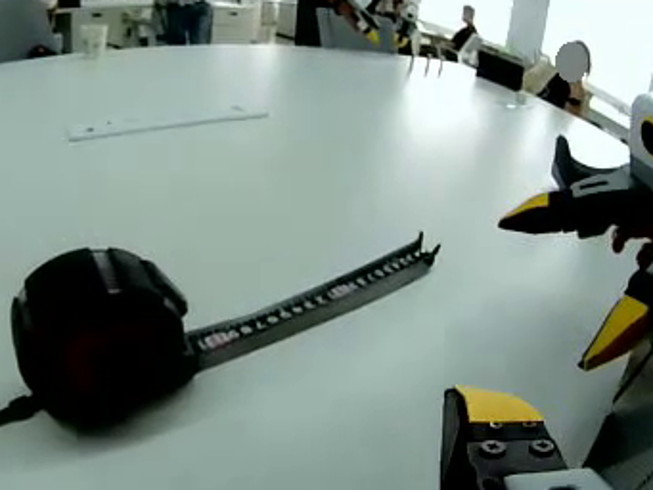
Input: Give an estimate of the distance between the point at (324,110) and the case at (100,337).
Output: From the point at (324,110) to the case at (100,337) it is 60.9 centimeters.
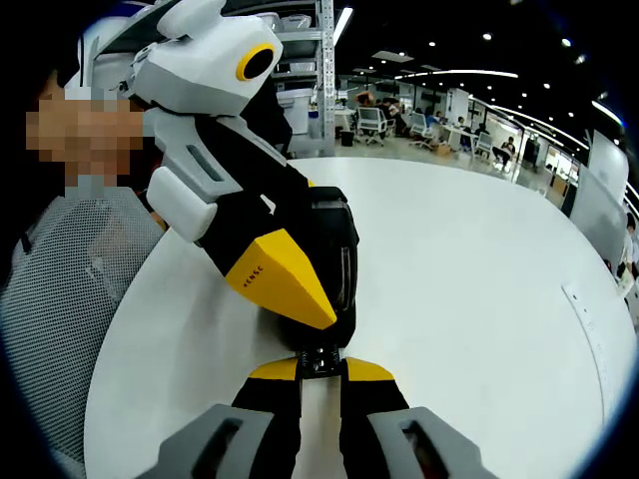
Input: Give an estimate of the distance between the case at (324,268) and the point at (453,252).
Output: From the case at (324,268) to the point at (453,252) it is 17.8 centimeters.
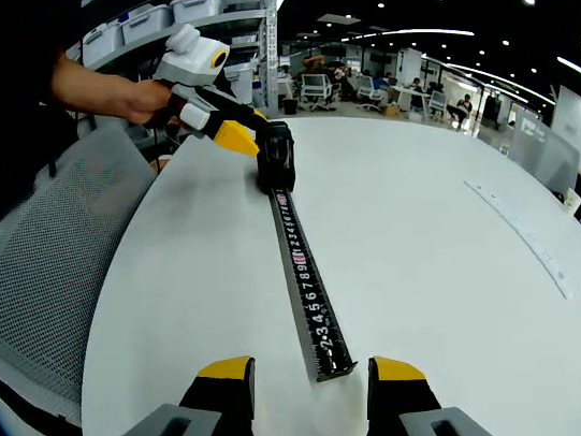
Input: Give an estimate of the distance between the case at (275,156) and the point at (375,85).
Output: From the case at (275,156) to the point at (375,85) it is 513.0 centimeters.
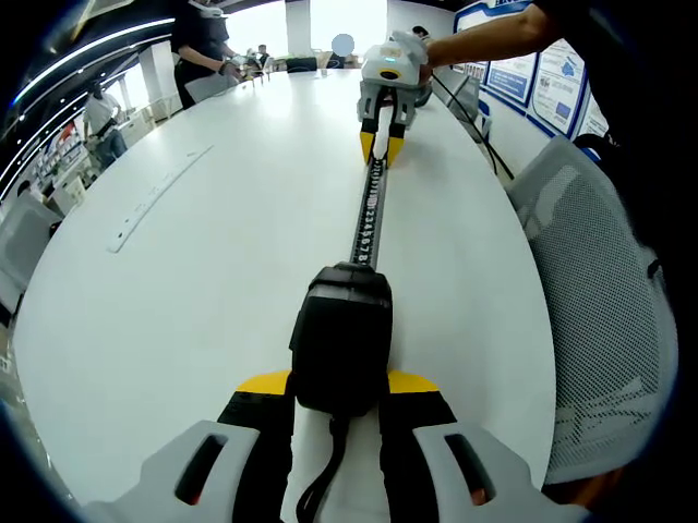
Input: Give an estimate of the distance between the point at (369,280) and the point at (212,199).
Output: From the point at (369,280) to the point at (212,199) it is 27.9 centimeters.
